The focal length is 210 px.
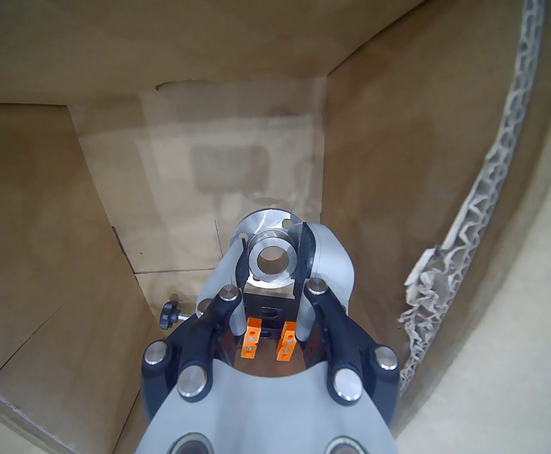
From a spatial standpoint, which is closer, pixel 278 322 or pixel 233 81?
pixel 233 81

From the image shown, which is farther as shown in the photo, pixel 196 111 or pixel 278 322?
pixel 278 322

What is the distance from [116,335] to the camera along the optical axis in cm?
21.2

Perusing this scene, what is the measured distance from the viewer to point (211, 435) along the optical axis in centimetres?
5.3

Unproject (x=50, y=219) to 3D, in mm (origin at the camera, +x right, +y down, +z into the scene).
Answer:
(-173, -5, 151)

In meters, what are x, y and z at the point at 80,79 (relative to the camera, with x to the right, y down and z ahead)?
(-0.118, -0.091, 0.115)

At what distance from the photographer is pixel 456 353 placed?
2.53 inches

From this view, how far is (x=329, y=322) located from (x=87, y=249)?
222mm

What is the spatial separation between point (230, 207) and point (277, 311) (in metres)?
0.14

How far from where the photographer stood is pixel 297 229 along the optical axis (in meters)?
0.12

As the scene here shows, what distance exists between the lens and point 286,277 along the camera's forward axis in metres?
0.13

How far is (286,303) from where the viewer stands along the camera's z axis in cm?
25.6

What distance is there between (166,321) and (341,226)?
0.731 ft

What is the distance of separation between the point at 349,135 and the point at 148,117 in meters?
0.16

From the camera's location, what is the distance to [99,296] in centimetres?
19.5

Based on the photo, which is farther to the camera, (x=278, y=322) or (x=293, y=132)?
(x=278, y=322)

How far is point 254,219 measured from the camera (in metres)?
0.13
